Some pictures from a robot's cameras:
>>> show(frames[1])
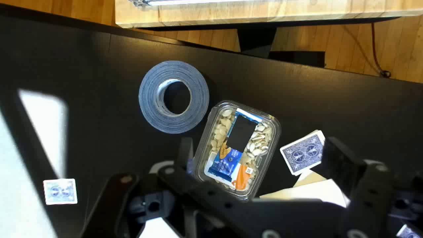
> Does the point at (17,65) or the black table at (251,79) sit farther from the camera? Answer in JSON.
{"answer": "point at (17,65)"}
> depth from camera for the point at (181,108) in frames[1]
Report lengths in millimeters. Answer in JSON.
{"answer_mm": 564}
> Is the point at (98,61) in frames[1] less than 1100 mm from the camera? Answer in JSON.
{"answer": true}
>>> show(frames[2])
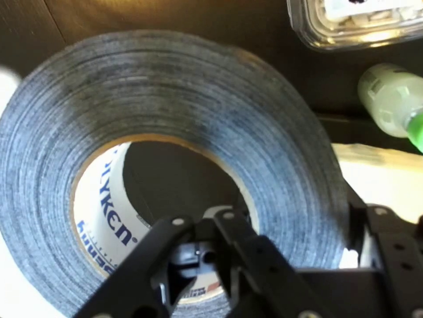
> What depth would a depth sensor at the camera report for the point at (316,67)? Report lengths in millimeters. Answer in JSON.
{"answer_mm": 339}
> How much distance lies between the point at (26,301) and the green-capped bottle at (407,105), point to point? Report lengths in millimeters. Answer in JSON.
{"answer_mm": 722}
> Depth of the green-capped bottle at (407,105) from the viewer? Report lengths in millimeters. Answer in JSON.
{"answer_mm": 224}
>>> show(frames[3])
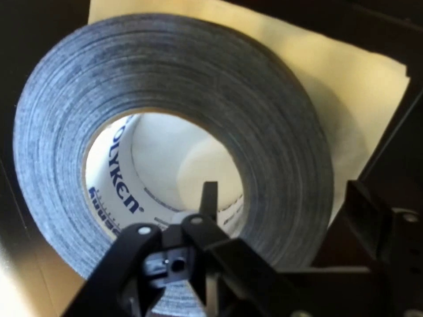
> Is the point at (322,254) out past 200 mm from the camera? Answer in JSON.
{"answer": true}
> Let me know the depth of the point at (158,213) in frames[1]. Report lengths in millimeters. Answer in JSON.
{"answer_mm": 116}
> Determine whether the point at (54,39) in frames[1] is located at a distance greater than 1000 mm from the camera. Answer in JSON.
{"answer": false}
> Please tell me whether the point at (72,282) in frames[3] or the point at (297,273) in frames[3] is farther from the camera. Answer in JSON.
{"answer": "point at (72,282) in frames[3]"}
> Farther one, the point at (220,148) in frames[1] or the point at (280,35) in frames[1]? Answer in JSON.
{"answer": "point at (280,35) in frames[1]"}
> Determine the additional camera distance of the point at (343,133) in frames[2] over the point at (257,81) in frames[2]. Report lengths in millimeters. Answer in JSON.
{"answer_mm": 206}
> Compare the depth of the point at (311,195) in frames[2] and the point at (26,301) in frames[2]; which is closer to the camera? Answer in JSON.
{"answer": "point at (311,195) in frames[2]"}
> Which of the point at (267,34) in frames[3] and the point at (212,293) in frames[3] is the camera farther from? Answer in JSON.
{"answer": "point at (267,34) in frames[3]"}
